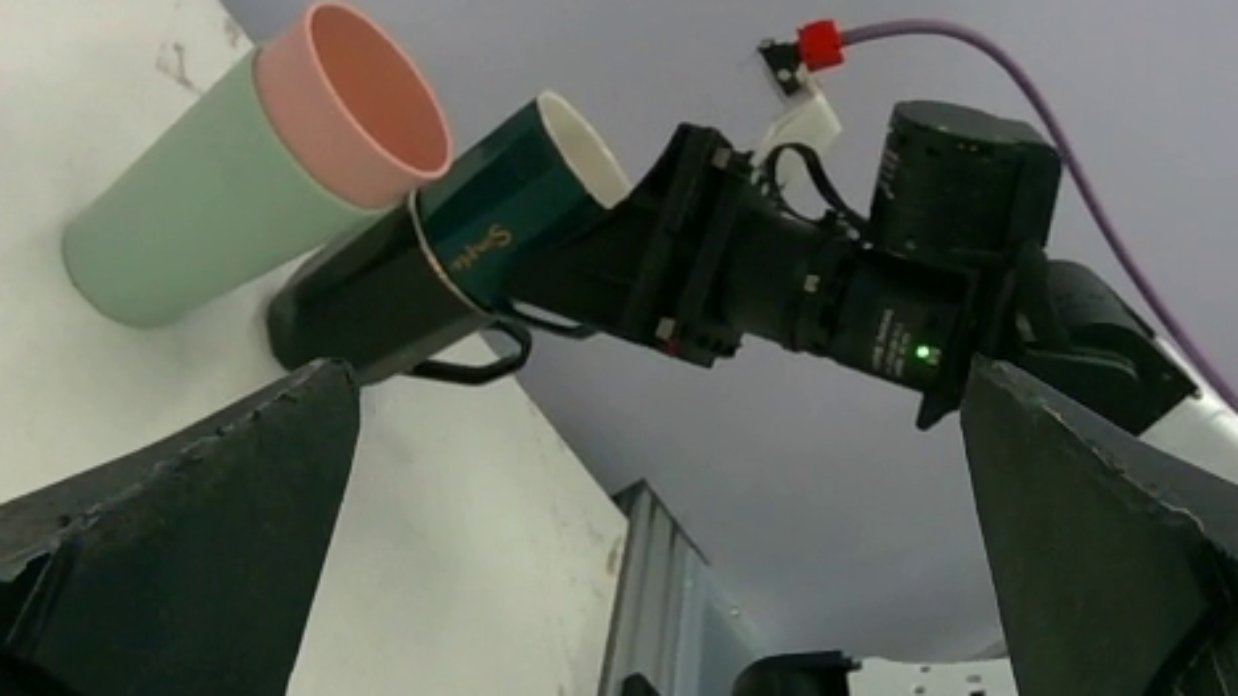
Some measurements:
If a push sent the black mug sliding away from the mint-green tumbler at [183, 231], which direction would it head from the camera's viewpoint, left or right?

right

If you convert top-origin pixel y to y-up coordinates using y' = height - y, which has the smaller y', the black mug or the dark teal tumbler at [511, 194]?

the black mug

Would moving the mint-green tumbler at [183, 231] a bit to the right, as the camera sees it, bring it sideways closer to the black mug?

yes

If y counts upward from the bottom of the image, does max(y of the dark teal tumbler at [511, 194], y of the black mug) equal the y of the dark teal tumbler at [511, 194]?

yes

